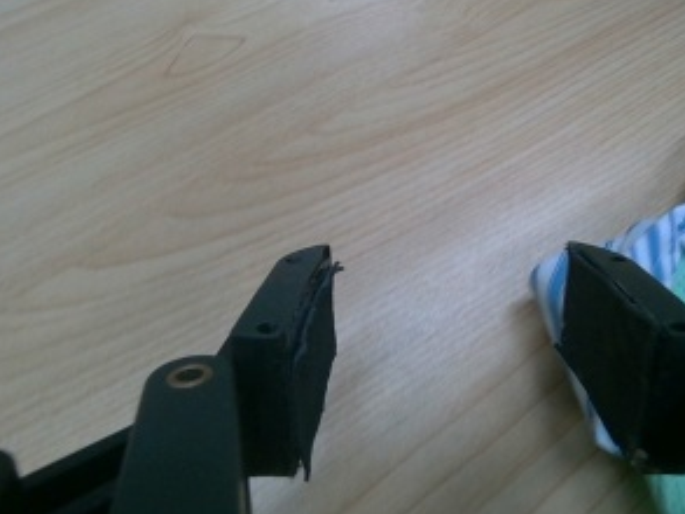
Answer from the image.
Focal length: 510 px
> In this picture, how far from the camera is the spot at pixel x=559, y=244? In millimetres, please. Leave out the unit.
154
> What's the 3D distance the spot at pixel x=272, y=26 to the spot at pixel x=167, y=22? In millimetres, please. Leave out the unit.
39
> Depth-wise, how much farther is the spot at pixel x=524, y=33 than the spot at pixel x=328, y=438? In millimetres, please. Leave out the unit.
50
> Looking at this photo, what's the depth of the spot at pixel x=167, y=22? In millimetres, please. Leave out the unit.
193
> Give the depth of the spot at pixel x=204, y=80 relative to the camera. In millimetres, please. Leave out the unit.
183
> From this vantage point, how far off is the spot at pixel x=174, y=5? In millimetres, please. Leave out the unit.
197
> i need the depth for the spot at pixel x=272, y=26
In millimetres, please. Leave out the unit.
191
